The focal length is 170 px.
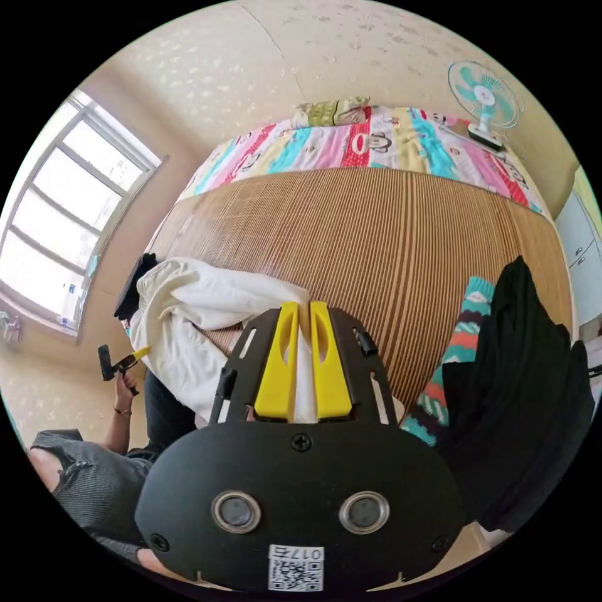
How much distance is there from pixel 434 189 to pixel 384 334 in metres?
0.47

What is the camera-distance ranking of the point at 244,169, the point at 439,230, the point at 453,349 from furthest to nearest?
the point at 244,169 > the point at 439,230 > the point at 453,349

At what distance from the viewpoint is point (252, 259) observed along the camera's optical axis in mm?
517

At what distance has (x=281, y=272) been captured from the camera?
0.46 m

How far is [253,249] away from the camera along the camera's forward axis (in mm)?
527

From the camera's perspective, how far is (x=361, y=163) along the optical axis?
491 millimetres

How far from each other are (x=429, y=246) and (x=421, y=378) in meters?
0.30

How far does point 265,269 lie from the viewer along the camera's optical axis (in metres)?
0.48

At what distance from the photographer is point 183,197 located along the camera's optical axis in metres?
0.98

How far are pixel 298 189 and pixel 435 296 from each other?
54.6 centimetres

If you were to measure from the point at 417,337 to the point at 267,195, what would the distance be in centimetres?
67.2

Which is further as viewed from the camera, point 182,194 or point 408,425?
point 182,194

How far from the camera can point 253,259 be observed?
516 millimetres

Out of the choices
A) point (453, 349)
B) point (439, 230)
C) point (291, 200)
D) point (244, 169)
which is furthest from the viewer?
point (244, 169)

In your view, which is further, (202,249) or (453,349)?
(202,249)

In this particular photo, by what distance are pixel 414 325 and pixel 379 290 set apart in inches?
4.16

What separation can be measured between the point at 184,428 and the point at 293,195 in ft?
3.19

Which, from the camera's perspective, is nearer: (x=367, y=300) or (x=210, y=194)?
(x=367, y=300)

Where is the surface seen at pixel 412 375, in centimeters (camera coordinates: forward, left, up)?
(29.2, -22.2, -13.4)

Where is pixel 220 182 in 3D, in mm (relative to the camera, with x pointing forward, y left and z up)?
(803, 466, 722)

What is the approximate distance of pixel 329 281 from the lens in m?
0.41

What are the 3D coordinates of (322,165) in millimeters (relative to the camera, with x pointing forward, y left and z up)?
(553, -84, 551)

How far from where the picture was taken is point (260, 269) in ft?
1.61
